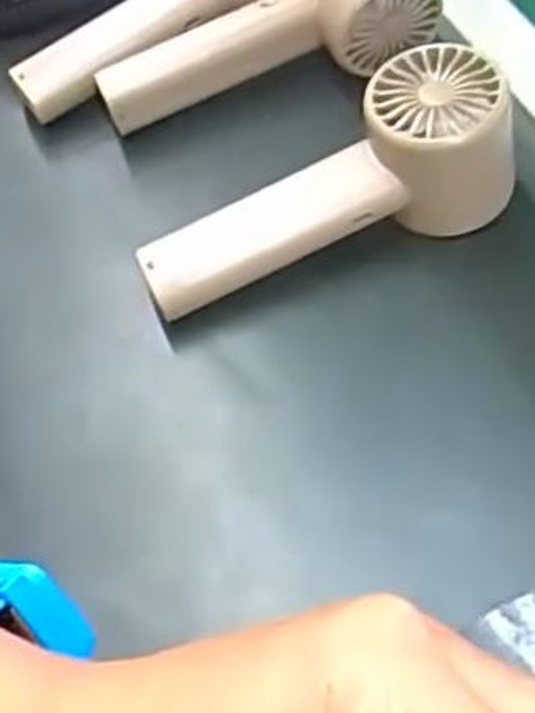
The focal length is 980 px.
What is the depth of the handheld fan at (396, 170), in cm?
39.7
